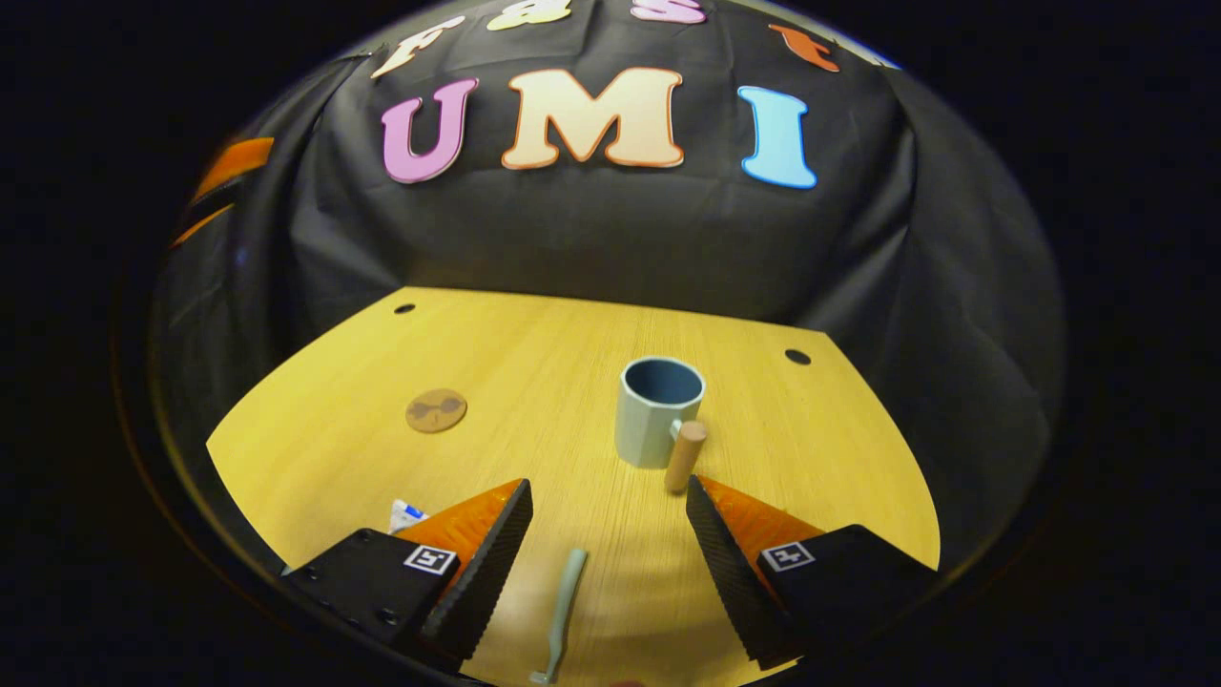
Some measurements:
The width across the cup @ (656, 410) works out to 0.07 meters.
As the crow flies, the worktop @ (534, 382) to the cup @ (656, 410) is 0.22 meters.
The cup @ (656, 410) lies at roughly 0.24 meters from the camera.
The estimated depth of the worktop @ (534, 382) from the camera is 0.41 meters.
